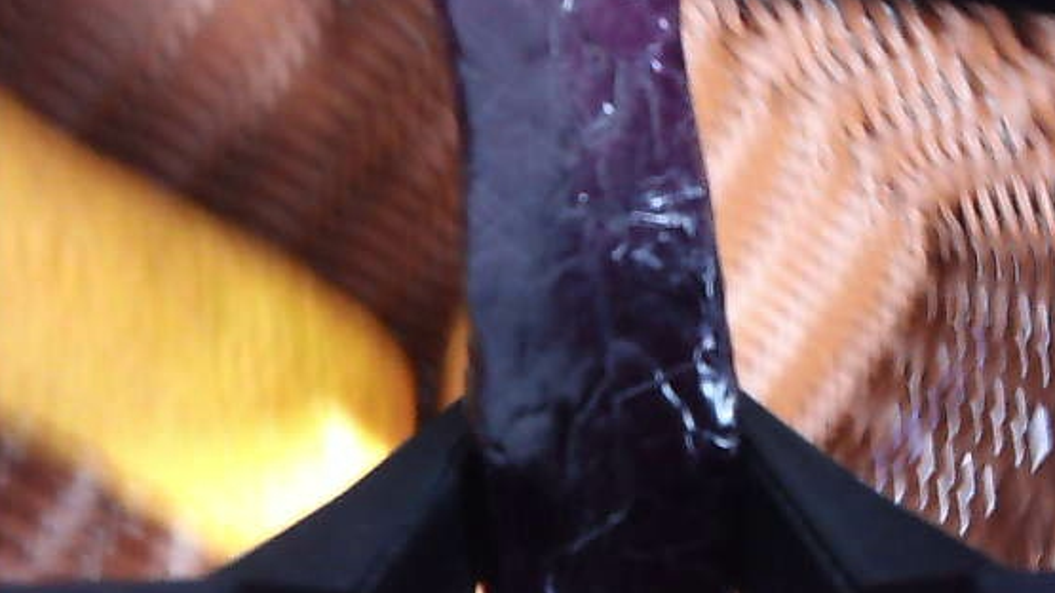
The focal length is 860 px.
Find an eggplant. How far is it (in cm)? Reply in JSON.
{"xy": [580, 257], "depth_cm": 9.9}
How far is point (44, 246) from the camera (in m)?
0.166
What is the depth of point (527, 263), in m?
0.099
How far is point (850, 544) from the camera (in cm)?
8.2
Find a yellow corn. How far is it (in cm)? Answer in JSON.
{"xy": [154, 331], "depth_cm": 17.2}
